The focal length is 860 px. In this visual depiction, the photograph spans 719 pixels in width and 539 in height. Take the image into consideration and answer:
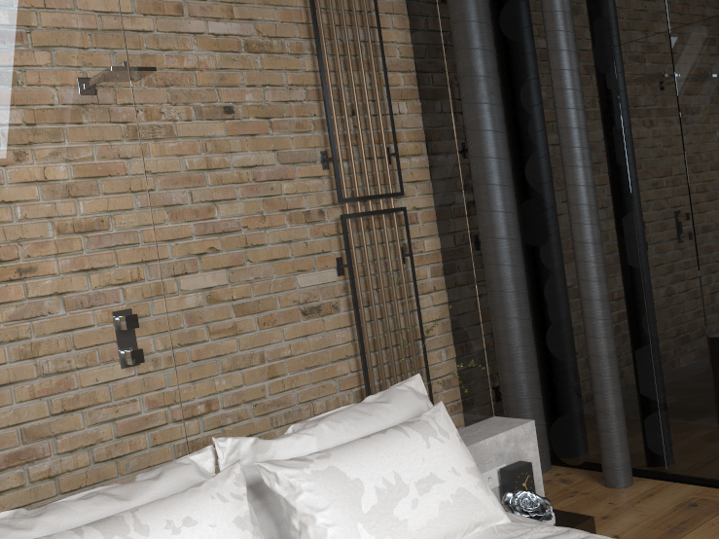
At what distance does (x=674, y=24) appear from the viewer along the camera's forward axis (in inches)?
146

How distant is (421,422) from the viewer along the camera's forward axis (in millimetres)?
2670

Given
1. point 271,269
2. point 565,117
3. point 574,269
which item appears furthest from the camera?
point 574,269

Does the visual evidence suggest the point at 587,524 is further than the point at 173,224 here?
Yes

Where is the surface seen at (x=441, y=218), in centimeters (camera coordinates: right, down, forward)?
(33, -20, 346)

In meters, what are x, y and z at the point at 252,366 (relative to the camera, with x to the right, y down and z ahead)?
(-0.35, 0.32, 2.85)

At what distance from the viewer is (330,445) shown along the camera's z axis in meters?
2.58

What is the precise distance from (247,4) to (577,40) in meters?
1.83

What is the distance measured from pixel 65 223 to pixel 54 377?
0.44 metres

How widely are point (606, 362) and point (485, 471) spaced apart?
101 cm

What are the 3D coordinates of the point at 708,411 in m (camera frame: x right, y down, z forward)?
(1.54, 0.63, 3.84)

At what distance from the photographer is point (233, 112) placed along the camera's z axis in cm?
286

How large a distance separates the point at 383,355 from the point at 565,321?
4.85ft

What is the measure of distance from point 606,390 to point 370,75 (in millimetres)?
1816

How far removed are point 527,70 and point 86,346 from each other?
2740 mm

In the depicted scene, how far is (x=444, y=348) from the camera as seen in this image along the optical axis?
343 centimetres

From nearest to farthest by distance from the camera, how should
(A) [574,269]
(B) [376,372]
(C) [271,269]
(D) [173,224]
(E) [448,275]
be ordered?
(D) [173,224], (C) [271,269], (B) [376,372], (E) [448,275], (A) [574,269]

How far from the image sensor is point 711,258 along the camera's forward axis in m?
3.73

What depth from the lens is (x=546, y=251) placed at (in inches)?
173

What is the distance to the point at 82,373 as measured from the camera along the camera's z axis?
247cm

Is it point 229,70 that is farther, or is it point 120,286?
point 229,70

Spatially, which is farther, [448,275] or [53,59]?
[448,275]

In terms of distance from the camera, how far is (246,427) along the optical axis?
2.82 m
